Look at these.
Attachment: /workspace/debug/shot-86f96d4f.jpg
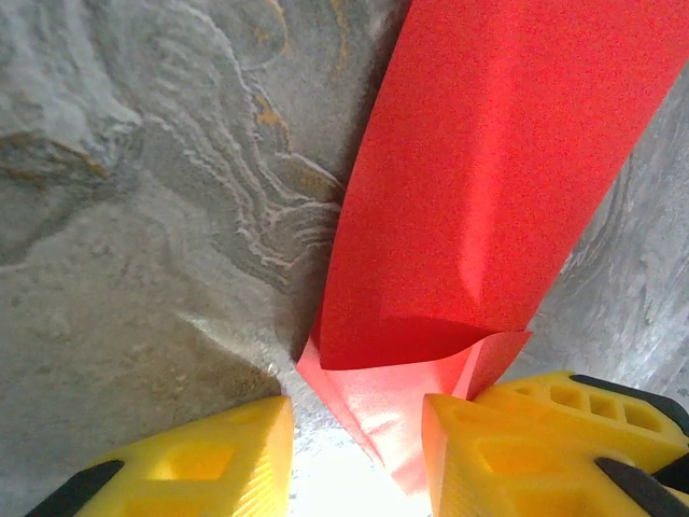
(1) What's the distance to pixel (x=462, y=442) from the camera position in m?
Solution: From the lens, pixel (x=462, y=442) is about 0.068 m away.
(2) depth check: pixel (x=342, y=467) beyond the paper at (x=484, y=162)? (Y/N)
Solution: Y.
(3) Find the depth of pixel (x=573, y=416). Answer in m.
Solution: The z-distance from the camera to pixel (x=573, y=416) is 0.132 m.
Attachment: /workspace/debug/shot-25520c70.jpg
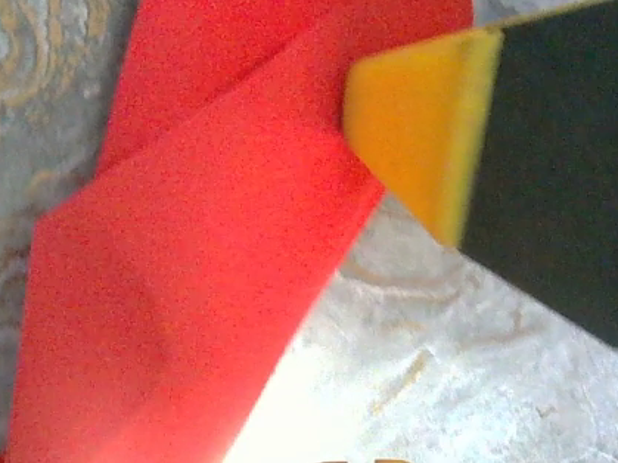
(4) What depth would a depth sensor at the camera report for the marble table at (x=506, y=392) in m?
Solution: The marble table at (x=506, y=392) sits 0.188 m from the camera.
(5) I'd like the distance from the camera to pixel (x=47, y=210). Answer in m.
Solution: Pixel (x=47, y=210) sits 0.091 m from the camera.
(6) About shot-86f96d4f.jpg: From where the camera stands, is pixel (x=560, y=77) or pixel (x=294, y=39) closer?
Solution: Between pixel (x=560, y=77) and pixel (x=294, y=39), the one that comes first in depth is pixel (x=294, y=39).
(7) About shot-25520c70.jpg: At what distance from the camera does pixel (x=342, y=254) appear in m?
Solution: Looking through the camera, pixel (x=342, y=254) is about 0.129 m away.
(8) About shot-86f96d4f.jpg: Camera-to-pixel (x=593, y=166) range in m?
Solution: The scene depth at pixel (x=593, y=166) is 0.115 m.
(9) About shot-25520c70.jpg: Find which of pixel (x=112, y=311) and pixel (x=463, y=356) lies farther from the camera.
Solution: From the camera's viewpoint, the farther of pixel (x=112, y=311) and pixel (x=463, y=356) is pixel (x=463, y=356).
